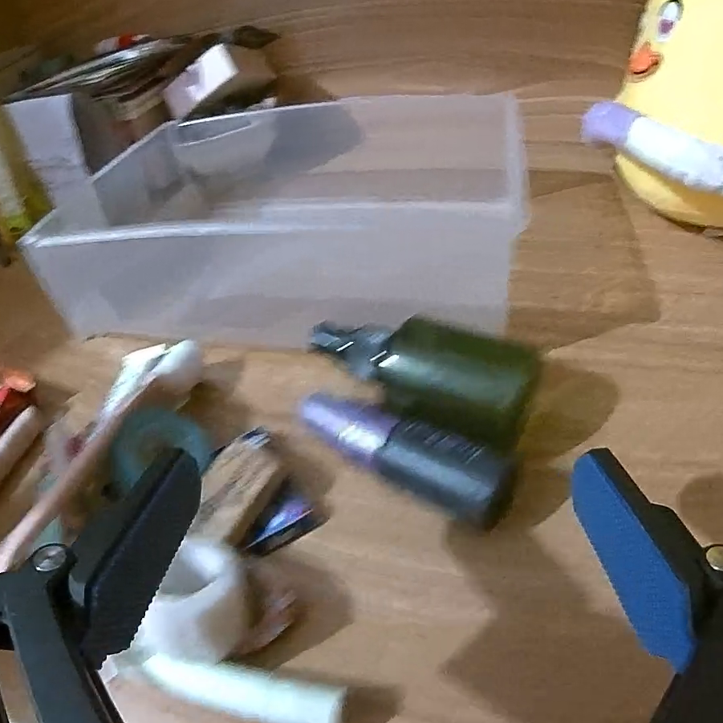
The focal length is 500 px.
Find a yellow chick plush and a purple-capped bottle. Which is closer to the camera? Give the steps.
Yellow chick plush: pixel (722, 95), depth: about 19.2 cm
Purple-capped bottle: pixel (417, 456), depth: about 15.8 cm
Compare the depths: 15.8 < 19.2
Answer: purple-capped bottle
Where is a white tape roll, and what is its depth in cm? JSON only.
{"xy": [209, 585], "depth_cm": 12.5}
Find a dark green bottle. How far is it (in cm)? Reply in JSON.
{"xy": [457, 376], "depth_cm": 17.1}
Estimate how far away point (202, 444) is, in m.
0.181
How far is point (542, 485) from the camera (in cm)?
16.8
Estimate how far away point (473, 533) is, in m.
0.159
